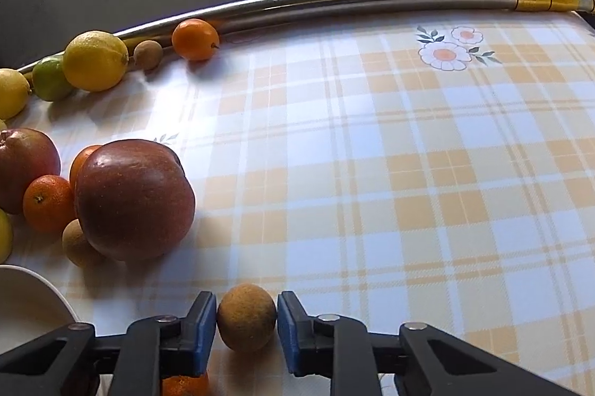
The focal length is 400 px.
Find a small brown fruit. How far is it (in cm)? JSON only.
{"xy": [247, 316], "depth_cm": 13.4}
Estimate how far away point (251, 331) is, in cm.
13.3
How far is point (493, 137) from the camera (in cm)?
19.9
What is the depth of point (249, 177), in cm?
23.1
